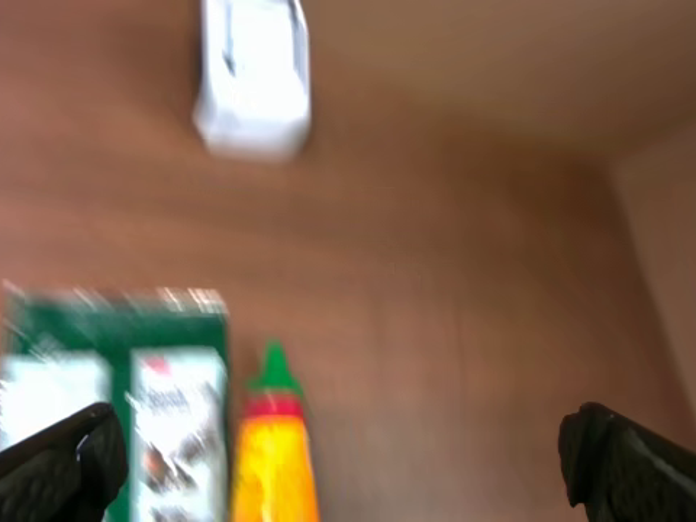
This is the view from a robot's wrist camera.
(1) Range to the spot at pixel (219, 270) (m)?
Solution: 0.387
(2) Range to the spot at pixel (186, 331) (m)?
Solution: 0.353
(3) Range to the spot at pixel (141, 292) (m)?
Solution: 0.347
